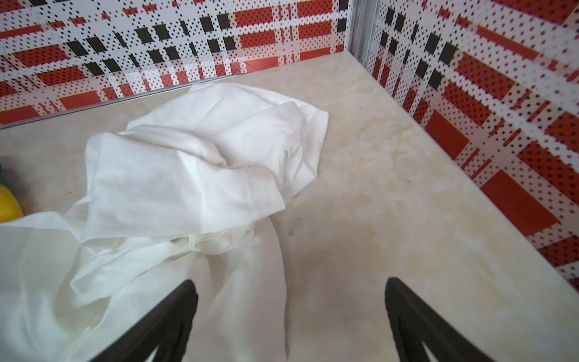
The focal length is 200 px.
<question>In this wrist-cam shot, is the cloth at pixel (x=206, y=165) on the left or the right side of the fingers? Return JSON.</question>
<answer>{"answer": "left"}</answer>
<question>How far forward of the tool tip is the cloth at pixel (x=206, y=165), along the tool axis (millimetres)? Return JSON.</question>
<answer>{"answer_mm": 91}</answer>
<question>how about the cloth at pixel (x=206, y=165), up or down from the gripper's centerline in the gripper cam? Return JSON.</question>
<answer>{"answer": "up"}</answer>
